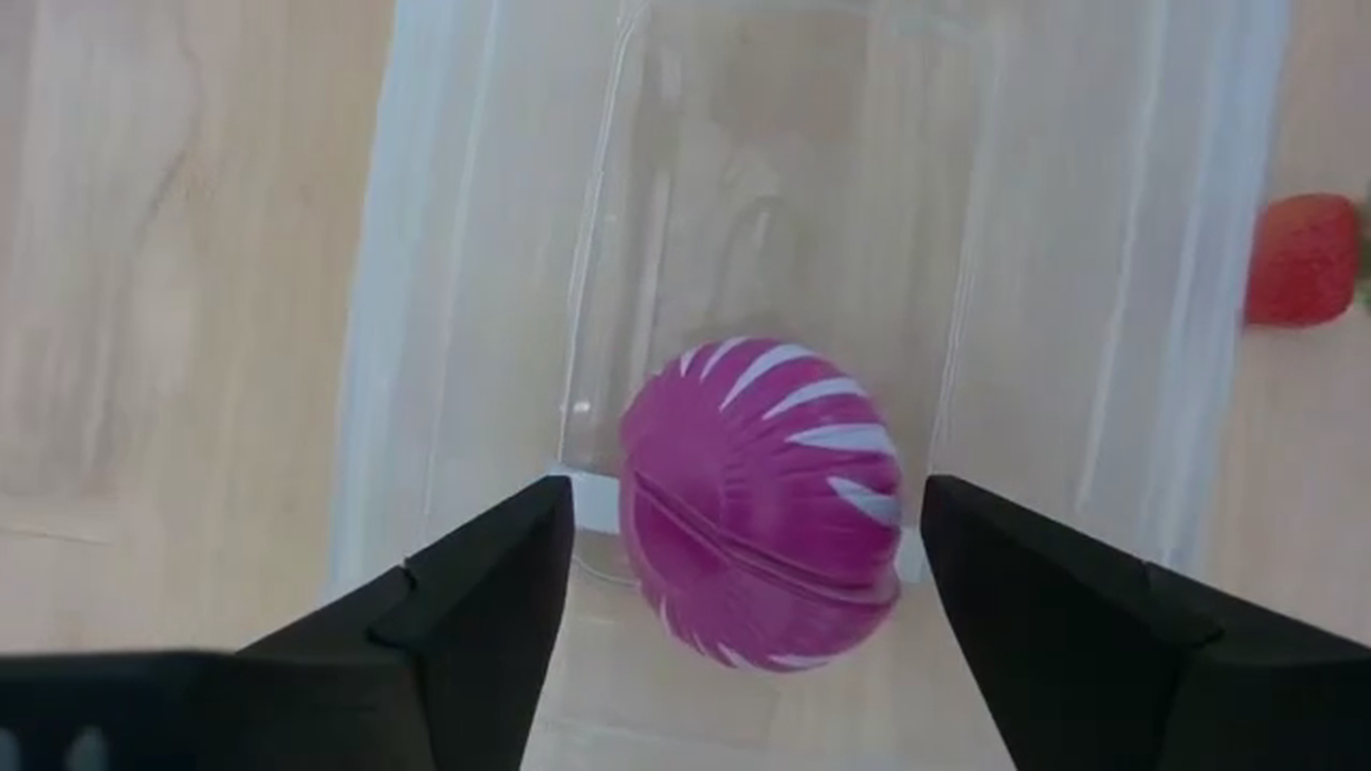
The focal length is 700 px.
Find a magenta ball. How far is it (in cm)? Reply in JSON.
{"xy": [763, 504], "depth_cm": 10.4}
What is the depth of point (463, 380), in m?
0.155
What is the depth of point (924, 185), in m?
0.148
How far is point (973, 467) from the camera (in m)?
0.149
